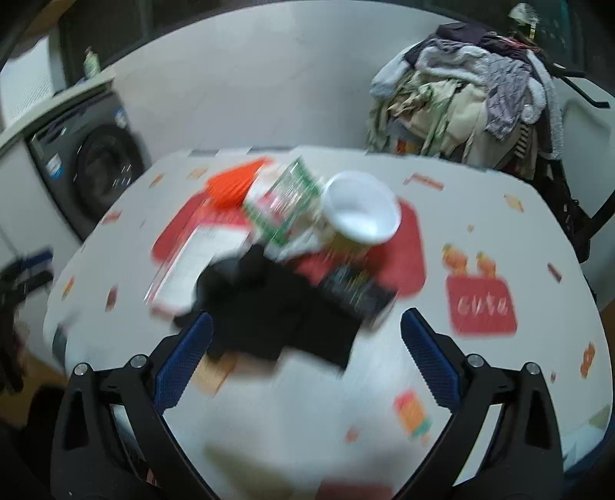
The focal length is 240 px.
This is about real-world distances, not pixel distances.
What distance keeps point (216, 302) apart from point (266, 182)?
15.5 centimetres

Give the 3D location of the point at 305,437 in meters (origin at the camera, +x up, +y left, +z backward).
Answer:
(-0.152, 0.001, -0.143)

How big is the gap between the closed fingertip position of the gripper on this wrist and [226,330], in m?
0.083

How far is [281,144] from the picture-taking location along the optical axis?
43.20 inches

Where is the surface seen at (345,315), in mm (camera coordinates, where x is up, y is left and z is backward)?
(-61, -34, -203)

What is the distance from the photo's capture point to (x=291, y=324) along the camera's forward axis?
0.628ft

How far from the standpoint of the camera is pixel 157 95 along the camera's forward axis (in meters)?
0.819

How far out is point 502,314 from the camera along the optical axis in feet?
0.615

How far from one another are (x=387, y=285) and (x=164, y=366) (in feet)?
0.716

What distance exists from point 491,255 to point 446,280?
9.3 centimetres

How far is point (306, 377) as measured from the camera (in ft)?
0.590

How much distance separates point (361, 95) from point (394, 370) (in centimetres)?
110.4

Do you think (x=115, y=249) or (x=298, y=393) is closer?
(x=298, y=393)

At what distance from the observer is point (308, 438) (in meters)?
0.142

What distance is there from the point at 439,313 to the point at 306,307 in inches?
5.26

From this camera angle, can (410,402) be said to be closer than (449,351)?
No

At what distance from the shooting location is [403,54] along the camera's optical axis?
66.9 cm

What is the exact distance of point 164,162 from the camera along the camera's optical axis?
0.523 meters

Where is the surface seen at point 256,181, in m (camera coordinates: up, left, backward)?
(0.080, 0.063, -0.279)

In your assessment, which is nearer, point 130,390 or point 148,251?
point 130,390

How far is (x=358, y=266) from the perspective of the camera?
233 millimetres

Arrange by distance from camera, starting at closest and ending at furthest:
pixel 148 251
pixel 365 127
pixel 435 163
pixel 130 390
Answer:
1. pixel 130 390
2. pixel 148 251
3. pixel 435 163
4. pixel 365 127

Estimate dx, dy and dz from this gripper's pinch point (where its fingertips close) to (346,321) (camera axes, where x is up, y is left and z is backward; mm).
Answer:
(-30, -33, -70)

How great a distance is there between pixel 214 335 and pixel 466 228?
333 mm

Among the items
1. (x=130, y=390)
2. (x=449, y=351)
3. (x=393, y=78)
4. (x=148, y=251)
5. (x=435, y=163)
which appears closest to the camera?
(x=130, y=390)

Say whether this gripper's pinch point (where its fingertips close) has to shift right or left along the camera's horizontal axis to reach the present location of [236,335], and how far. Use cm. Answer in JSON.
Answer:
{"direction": "left", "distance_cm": 5.6}

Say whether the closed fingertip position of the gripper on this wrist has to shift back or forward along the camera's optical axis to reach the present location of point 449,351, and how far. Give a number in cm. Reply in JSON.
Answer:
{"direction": "back", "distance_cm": 5.9}
